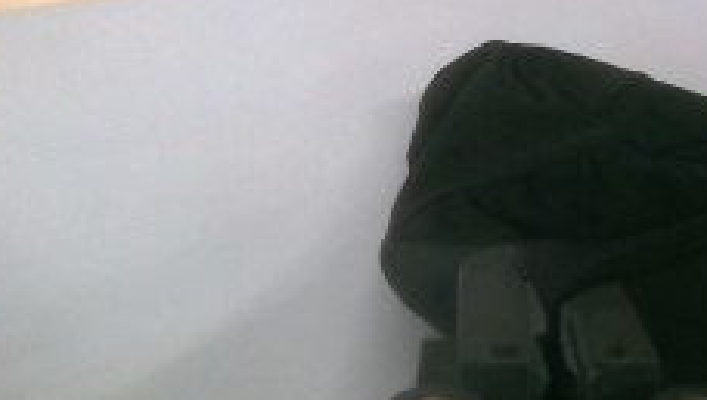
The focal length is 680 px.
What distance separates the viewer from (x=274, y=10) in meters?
0.369

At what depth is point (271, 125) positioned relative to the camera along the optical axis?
30.5 centimetres

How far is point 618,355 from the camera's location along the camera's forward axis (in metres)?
0.076

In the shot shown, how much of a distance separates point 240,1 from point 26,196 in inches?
6.24

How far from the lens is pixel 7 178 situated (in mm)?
270

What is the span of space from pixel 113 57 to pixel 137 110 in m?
0.039

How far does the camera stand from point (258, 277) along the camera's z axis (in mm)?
248

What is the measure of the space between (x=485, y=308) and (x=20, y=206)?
0.715 ft

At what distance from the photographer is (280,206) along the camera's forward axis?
273 millimetres

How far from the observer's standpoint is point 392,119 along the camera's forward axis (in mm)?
317

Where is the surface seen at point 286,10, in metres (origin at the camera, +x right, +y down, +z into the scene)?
(-0.032, -0.097, 0.370)

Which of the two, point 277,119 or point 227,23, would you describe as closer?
point 277,119

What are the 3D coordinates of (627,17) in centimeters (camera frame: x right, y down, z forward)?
(17.2, -11.6, 41.2)

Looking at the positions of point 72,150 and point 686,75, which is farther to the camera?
point 686,75

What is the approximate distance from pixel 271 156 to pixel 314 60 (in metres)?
0.073

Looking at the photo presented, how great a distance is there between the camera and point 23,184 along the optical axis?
26.8 centimetres

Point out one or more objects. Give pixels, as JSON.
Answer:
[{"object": "cloth", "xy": [615, 187]}]

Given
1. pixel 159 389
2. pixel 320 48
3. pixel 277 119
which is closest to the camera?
pixel 159 389
